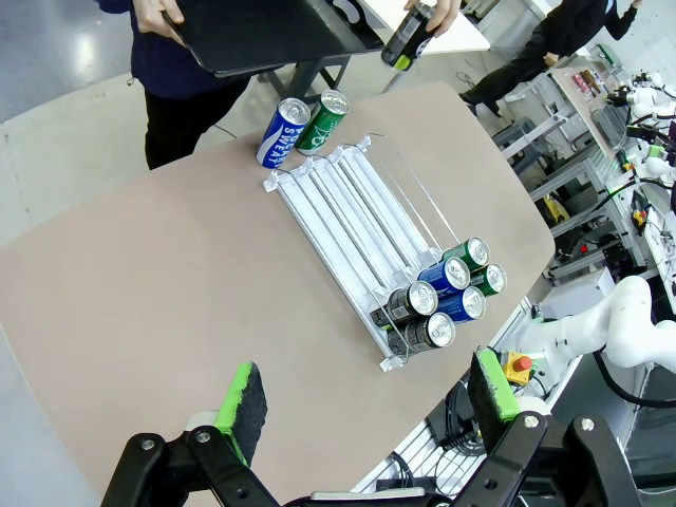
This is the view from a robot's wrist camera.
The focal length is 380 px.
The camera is 55 centimeters above the table.
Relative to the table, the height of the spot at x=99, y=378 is 0 centimeters.
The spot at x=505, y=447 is 49 centimeters above the table.
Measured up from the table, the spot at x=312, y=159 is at 2 centimeters.
